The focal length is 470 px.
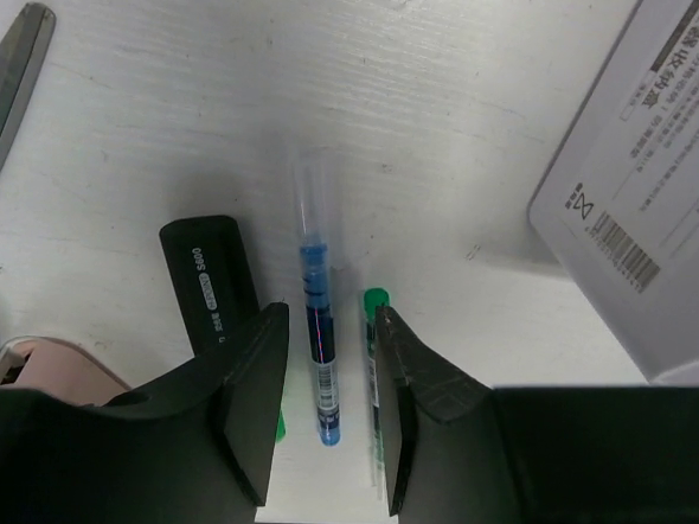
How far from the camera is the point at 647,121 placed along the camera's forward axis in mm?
114

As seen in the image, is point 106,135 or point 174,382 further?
point 106,135

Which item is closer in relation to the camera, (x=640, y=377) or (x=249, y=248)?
(x=249, y=248)

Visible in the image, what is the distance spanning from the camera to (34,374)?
15.4 cm

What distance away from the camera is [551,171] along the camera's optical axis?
0.148 metres

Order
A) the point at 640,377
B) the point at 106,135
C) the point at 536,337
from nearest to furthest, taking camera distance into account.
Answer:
the point at 106,135 < the point at 536,337 < the point at 640,377

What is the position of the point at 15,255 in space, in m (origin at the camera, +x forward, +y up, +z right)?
(0.147, 0.002, -0.107)

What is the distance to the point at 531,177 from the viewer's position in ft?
0.499

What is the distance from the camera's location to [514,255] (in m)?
0.171

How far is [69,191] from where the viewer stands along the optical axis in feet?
0.450

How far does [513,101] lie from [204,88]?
0.290 feet

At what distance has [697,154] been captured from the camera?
0.099 meters

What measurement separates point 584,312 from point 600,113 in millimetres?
92

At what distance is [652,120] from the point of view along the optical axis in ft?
0.369

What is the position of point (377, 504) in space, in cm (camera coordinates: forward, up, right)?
(26.8, -14.1, 1.6)

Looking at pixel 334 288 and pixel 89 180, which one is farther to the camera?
pixel 334 288

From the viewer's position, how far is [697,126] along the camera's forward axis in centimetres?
10.0

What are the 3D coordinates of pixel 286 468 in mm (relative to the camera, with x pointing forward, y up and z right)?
(236, -105, -32)

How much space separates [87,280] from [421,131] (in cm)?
12.1

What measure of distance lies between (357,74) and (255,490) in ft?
0.357

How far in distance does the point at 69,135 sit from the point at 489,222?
5.21 inches

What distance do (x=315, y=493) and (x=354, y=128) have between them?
0.204 metres

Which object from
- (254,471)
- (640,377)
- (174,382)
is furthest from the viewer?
(640,377)
